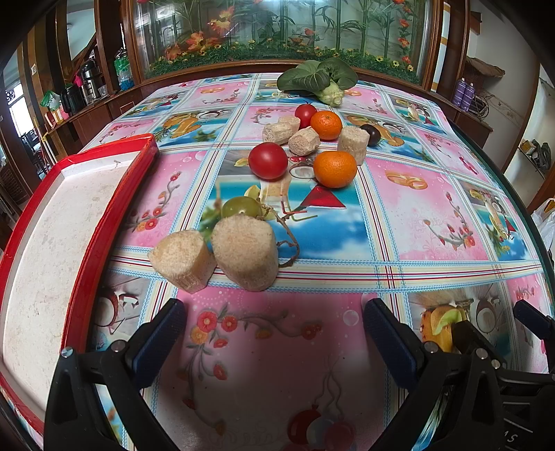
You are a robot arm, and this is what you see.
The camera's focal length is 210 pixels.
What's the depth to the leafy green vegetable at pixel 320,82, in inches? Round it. about 11 inches
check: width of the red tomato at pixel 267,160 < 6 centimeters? yes
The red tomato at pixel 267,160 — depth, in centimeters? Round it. about 16 centimeters
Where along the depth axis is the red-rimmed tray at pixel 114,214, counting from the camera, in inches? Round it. about 5 inches
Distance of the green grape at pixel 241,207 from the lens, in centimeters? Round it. about 12 centimeters
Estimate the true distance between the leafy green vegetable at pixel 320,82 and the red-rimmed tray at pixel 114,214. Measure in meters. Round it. about 0.34 meters
